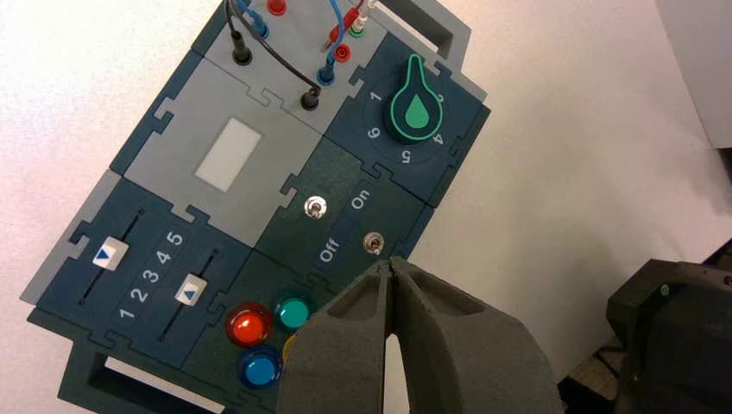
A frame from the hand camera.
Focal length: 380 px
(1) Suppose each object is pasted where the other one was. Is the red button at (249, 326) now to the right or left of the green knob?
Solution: right
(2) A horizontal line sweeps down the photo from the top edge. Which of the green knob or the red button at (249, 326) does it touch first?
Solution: the green knob
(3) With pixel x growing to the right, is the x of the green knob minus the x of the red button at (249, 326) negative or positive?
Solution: positive
